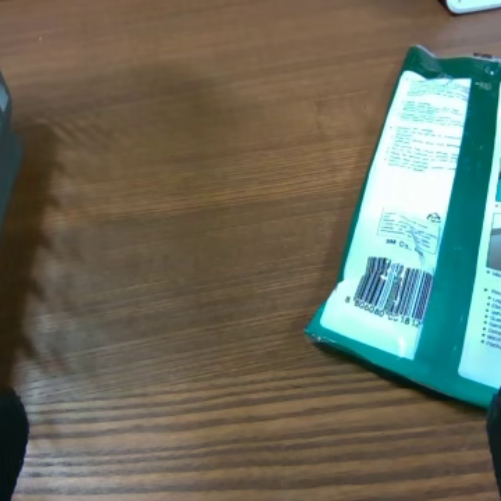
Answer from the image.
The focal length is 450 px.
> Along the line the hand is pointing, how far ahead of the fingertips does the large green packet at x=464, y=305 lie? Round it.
Approximately 12 cm
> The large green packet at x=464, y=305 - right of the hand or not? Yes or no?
Yes
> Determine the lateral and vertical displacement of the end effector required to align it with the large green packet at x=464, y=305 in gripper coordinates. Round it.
Right 10 cm; down 5 cm
